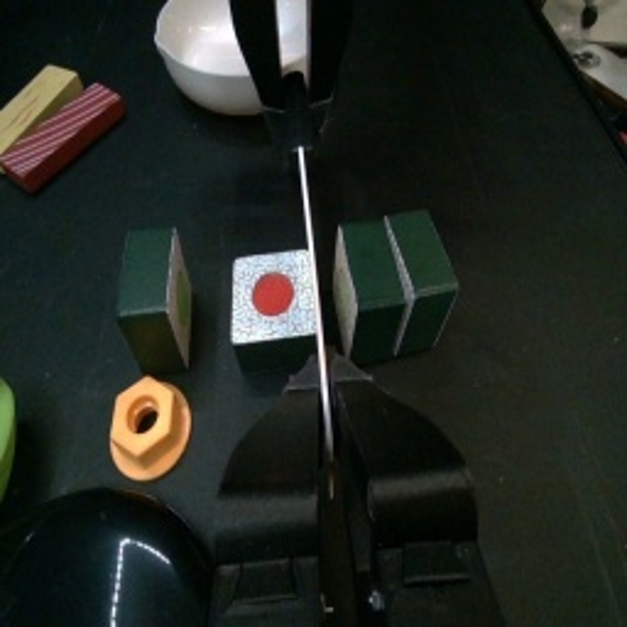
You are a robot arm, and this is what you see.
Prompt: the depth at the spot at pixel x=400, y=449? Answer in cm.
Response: Around 8.3 centimeters.

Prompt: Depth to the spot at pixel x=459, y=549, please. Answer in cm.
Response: Around 7.2 centimeters.

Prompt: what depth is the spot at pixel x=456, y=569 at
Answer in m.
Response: Around 0.070 meters.

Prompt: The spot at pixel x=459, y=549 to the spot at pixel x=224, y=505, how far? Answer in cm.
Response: Around 4.5 centimeters.

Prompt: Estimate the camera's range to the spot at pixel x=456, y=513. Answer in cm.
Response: Around 7.2 centimeters.

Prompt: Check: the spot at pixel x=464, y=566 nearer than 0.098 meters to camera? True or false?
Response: True.

